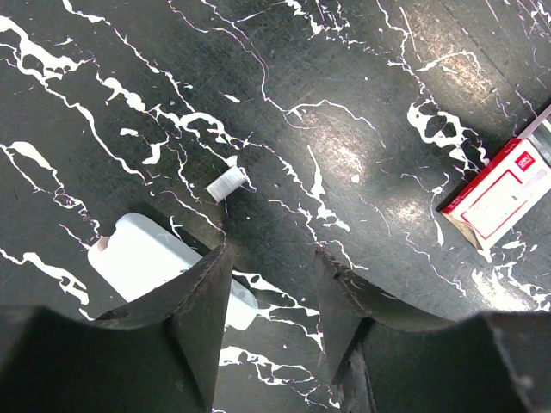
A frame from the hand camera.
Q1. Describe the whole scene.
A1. A black surface with white, lightning-like marbling fills the view, and two dark gripper fingers reach in from the bottom. A white, rounded object that looks like a stapler lies at the lower left, partly behind the left finger, with a small silvery strip above it. At the right edge is a red and white box, partly cut off by the frame.

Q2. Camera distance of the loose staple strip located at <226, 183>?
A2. Roughly 22.1 cm from the viewpoint.

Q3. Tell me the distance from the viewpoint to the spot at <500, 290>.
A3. It's roughly 24.5 cm from the lens.

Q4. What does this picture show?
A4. A gripper is held over a black and white marbled surface with a white stapler-like object, a small silvery strip and a red and white box on it.

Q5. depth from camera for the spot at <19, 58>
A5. Around 20.2 cm.

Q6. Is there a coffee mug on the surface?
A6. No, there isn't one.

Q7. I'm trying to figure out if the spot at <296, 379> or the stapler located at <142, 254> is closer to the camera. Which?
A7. The nearer one is the stapler located at <142, 254>.

